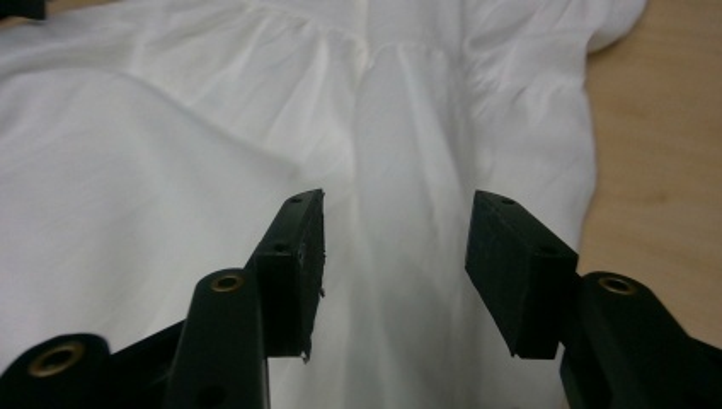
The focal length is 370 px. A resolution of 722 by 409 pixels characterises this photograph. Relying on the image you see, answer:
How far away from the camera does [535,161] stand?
0.673 feet

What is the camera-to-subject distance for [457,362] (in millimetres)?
148

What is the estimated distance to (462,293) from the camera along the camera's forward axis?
0.157 meters

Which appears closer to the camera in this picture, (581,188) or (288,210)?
(288,210)

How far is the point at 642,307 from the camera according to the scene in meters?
0.063

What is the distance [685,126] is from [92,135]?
359mm

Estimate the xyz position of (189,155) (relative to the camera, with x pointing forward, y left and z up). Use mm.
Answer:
(223, 103, 29)

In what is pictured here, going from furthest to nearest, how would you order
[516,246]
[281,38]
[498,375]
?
[281,38], [498,375], [516,246]

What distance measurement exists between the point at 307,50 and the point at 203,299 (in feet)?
0.818

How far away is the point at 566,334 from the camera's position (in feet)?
0.237

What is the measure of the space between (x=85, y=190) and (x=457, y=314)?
0.216 m

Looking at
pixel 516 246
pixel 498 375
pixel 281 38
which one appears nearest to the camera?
pixel 516 246

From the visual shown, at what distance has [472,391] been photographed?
0.144 metres

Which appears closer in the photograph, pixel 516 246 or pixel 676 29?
pixel 516 246

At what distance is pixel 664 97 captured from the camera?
0.220 metres

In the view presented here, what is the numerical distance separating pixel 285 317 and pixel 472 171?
155mm

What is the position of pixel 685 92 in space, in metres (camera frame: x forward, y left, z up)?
(0.221, -0.195, 0.067)

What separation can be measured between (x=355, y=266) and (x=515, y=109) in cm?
14.4

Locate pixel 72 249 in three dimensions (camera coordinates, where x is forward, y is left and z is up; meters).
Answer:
(0.191, 0.150, -0.024)

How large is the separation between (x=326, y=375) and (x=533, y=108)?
7.69 inches

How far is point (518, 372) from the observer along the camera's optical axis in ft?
0.473

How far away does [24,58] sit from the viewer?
0.294m

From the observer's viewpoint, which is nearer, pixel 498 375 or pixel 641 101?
pixel 498 375
